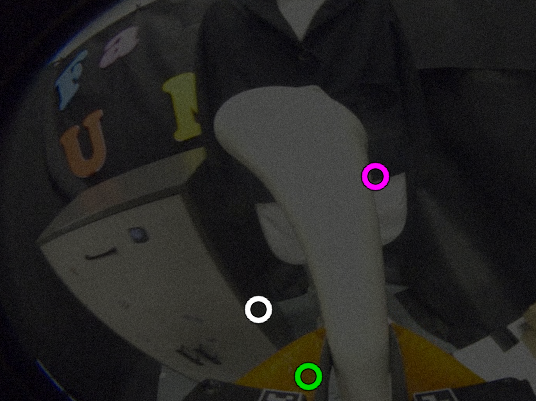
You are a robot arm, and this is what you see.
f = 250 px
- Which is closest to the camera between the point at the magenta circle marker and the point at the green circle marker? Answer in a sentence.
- Of the point at the magenta circle marker and the point at the green circle marker, the camera is closer to the point at the green circle marker.
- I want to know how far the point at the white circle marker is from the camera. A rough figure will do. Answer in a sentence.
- The distance from the camera to the point at the white circle marker is 66 centimetres.
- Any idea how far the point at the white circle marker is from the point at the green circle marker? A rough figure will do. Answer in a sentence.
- In the real scene, the point at the white circle marker and the point at the green circle marker are separated by 65 centimetres, point to point.
